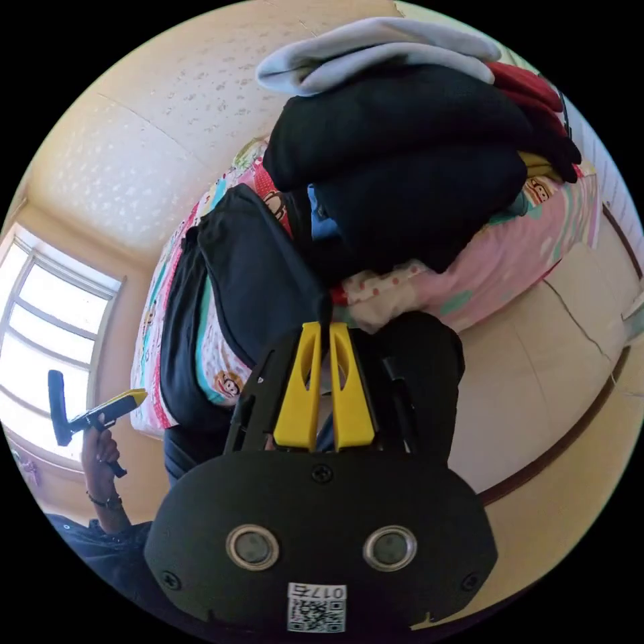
[request] Which one's further back, point x=196, y=201 or point x=168, y=269? Reply in plain English.
[reply] It would be point x=196, y=201.
[request] Where along the depth axis is point x=164, y=339, counting from the camera? Reply in plain English.
[reply] Roughly 0.502 m from the viewpoint.
[request] For point x=370, y=392 and point x=353, y=298, whose distance to the camera is larger? Reply in plain English.
[reply] Point x=353, y=298 is further away.
[request] Point x=168, y=269 to point x=164, y=339, how far? Reply in plain English.
[reply] Close to 0.656 m.
[request] Tell which is farther away: point x=217, y=430 or point x=325, y=240. Reply in plain English.
[reply] Point x=217, y=430 is the more distant one.
[request] What's the distance between point x=370, y=392 and point x=217, y=430? Reply in plain English.
[reply] Roughly 0.503 m in a straight line.
